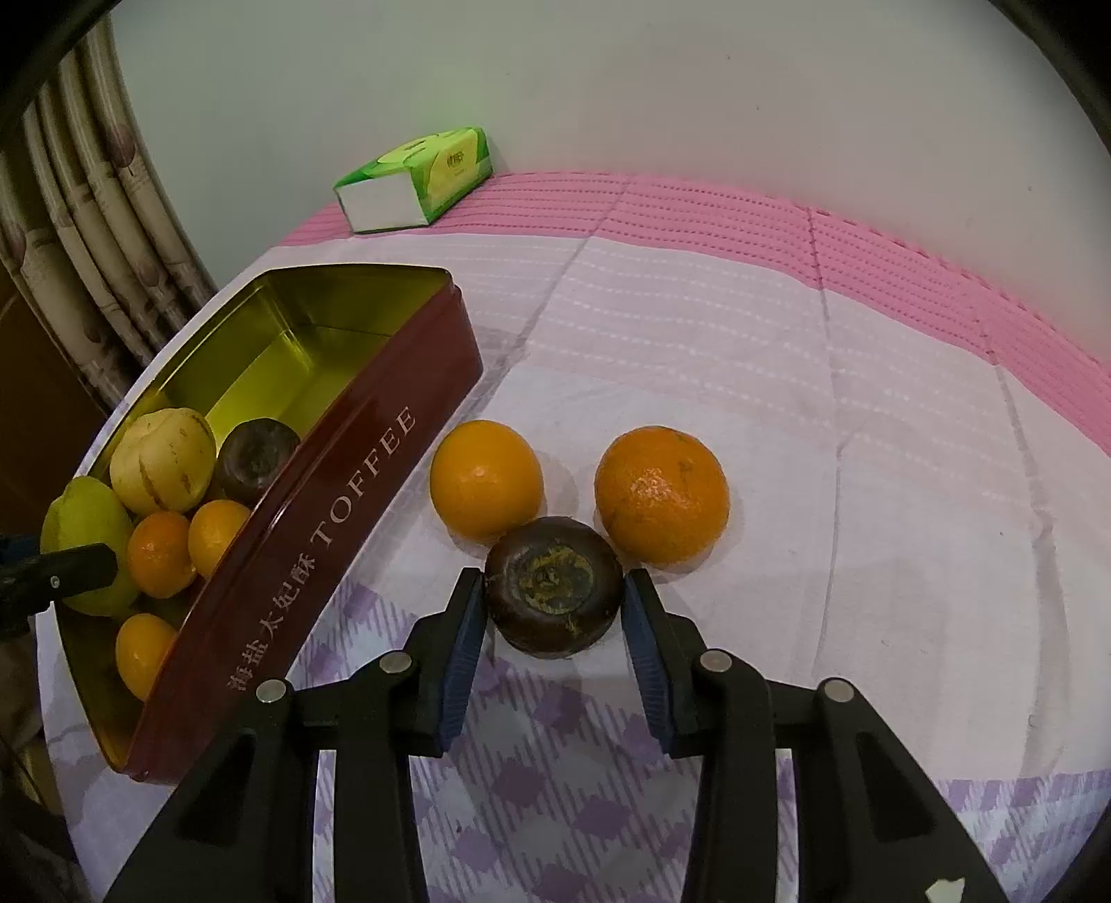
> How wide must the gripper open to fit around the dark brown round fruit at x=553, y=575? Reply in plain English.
Approximately 3.7cm.
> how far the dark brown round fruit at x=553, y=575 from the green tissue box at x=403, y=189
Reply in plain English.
Just about 33.6cm.
